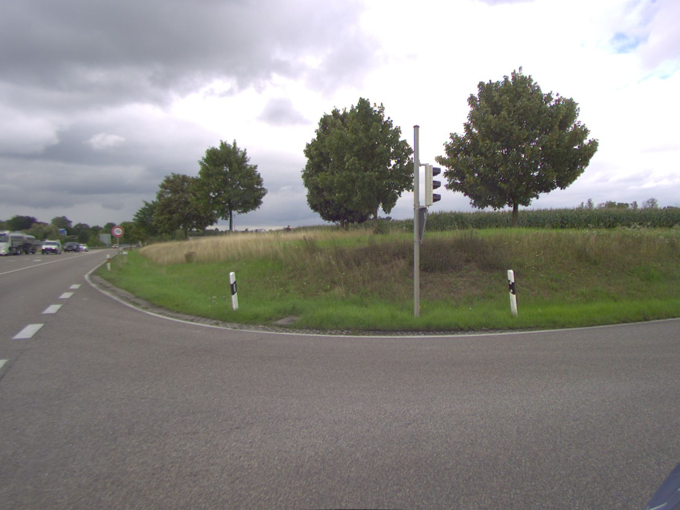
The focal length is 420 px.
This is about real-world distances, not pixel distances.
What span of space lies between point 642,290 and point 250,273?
39.7 ft

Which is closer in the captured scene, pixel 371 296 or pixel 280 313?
pixel 280 313

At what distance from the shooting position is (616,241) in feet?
47.8

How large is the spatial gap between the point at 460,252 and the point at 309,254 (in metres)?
4.80

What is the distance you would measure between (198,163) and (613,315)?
36.2 meters

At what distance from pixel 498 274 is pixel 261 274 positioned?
7389mm

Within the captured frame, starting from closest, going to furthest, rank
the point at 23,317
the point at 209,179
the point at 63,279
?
the point at 23,317, the point at 63,279, the point at 209,179

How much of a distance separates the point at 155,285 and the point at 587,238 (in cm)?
1508

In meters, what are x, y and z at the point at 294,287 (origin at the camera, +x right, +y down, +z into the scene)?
(-1.31, 0.91, 12.28)

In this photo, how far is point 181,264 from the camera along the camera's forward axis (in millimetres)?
22163

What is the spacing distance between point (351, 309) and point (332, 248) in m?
4.95

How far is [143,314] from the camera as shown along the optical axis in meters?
9.44

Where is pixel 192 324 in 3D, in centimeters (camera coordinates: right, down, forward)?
(-284, 129, 829)

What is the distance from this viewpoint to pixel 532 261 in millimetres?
12930

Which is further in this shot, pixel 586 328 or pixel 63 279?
pixel 63 279

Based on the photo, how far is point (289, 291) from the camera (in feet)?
39.9

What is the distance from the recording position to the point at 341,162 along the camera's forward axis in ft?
68.4

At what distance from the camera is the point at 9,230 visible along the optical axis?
5478cm

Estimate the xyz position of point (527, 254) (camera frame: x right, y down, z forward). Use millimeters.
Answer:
(5911, -20, 13102)

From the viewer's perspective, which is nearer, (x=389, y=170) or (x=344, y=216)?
(x=389, y=170)

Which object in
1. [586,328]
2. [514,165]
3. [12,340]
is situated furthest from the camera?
[514,165]

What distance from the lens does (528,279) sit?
39.9ft

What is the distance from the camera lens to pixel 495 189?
24.9 metres
